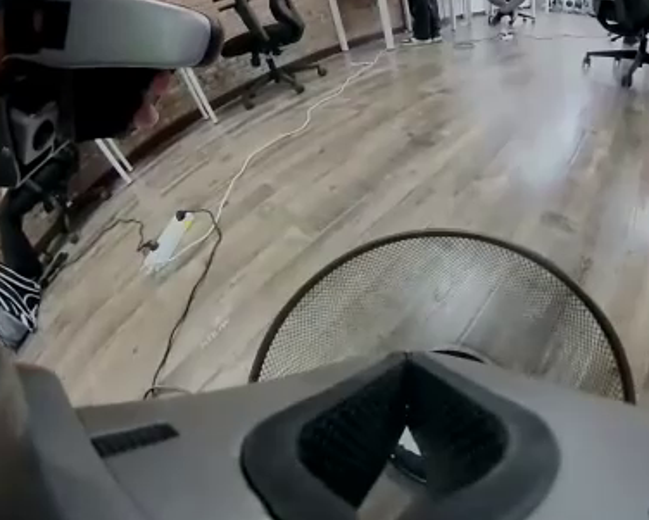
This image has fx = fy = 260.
<question>What is the Euclidean distance between point (328,33) and point (321,206), in metres?</question>
<answer>A straight line from point (328,33) to point (321,206) would be 2.60 m long.</answer>
<question>Looking at this photo, what's the depth of point (221,159), in metres?</question>
<answer>Along the camera's viewing axis, point (221,159) is 1.22 m out.</answer>
<question>Check whether the distance from the camera to point (434,177) exceeds 0.9 m.</question>
<answer>no</answer>
<question>Find the depth of point (321,206). Give it in metres.</question>
<answer>In this image, the depth of point (321,206) is roughly 0.71 m.</answer>
<question>Say the depth of point (278,211). Give it in metres.</question>
<answer>The distance from the camera to point (278,211) comes out to 0.77 m.</answer>
<question>How far into the scene is point (390,101), counting from the camera, in metres?</question>
<answer>Point (390,101) lies at roughly 1.04 m from the camera.</answer>
<question>Which of point (328,33) or point (601,68) is the shorter distance from the camera?</question>
<answer>From the camera's viewpoint, the closer of point (328,33) and point (601,68) is point (601,68).</answer>
